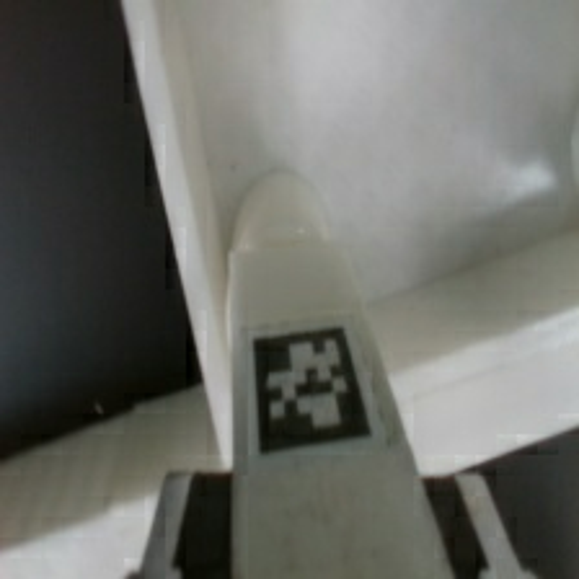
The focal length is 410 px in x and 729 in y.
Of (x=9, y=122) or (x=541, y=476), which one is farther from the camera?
(x=541, y=476)

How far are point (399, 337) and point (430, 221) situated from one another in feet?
0.086

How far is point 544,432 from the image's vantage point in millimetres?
129

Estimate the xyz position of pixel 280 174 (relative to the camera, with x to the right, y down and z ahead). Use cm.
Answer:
(-0.4, -2.0, 13.1)

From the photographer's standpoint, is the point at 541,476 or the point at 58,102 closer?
the point at 58,102

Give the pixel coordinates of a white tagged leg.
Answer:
[316,363]

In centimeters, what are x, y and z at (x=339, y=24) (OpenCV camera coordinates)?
(1.4, -4.4, 12.2)

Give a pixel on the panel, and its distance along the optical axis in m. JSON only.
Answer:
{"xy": [389, 117], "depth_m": 0.130}

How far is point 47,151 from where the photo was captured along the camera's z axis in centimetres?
12.7

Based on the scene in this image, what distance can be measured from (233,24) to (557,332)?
11.0 centimetres

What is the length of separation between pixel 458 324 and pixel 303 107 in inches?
2.48

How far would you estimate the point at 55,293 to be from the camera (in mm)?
140

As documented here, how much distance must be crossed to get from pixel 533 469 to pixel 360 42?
0.419ft

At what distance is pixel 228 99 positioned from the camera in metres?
0.126

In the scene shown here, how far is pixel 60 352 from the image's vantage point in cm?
14.5

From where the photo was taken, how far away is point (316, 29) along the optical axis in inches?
4.80

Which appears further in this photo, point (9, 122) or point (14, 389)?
point (14, 389)

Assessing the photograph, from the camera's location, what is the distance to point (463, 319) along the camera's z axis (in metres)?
0.133

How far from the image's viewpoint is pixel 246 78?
0.124m
